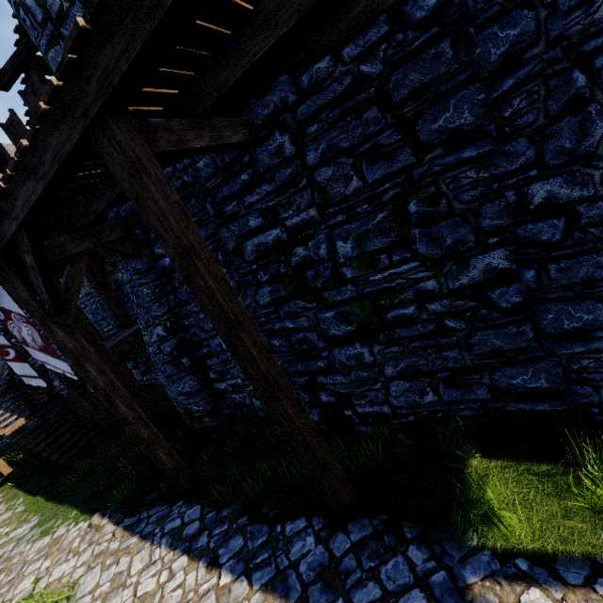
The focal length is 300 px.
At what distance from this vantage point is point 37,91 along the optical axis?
10.2 metres

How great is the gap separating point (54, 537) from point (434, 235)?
33.1 ft

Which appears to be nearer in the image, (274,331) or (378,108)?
(378,108)

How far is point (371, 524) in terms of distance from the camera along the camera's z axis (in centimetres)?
400

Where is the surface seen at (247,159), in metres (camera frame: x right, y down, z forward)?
(-0.85, -2.23, 4.75)

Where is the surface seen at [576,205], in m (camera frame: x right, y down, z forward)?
(2.89, -1.01, 3.17)

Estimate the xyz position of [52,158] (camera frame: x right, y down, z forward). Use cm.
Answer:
(-252, -145, 305)

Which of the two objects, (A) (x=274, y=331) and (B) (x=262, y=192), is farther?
(A) (x=274, y=331)

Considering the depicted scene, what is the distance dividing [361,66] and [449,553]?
18.9 feet

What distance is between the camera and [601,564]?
2.73 metres

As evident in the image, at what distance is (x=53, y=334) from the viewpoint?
529 cm

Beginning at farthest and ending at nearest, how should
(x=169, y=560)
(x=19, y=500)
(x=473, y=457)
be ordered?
(x=19, y=500) → (x=169, y=560) → (x=473, y=457)

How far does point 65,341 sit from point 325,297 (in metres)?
4.62

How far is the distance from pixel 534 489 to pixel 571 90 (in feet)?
14.0

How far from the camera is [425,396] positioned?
474 centimetres

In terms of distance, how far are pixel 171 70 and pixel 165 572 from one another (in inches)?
274

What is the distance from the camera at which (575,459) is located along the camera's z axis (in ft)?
11.7

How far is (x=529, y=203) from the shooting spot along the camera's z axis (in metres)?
3.39

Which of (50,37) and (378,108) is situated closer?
(378,108)

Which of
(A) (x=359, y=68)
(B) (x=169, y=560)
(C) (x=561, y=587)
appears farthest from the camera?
(B) (x=169, y=560)

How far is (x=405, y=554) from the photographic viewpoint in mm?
3527

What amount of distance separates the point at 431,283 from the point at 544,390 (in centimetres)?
201

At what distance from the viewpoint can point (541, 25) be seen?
290 centimetres
